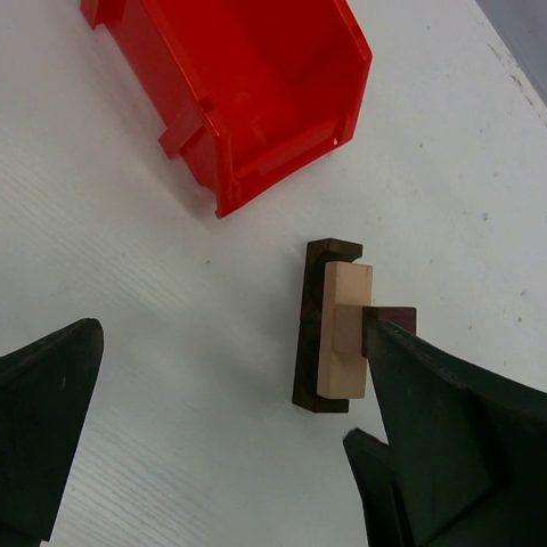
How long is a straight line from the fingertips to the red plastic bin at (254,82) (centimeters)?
24.2cm
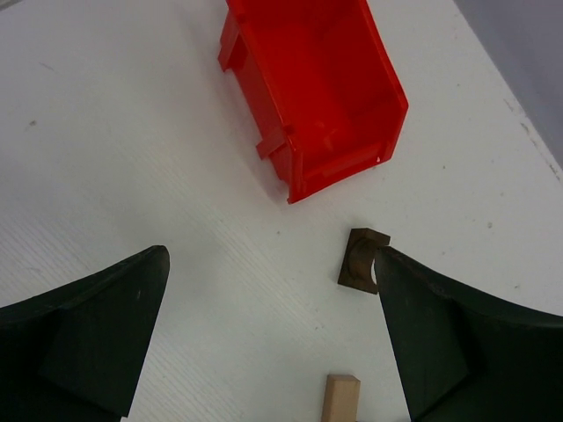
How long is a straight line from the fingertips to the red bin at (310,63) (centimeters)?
27.6cm
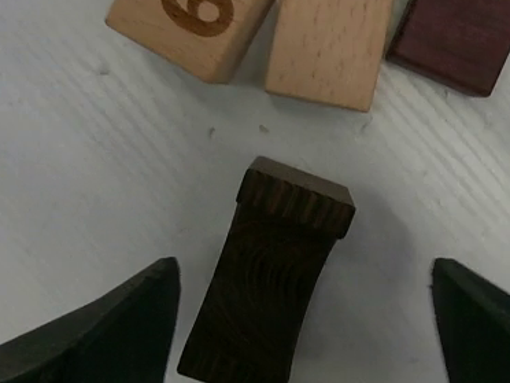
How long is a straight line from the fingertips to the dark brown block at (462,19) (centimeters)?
7.6cm
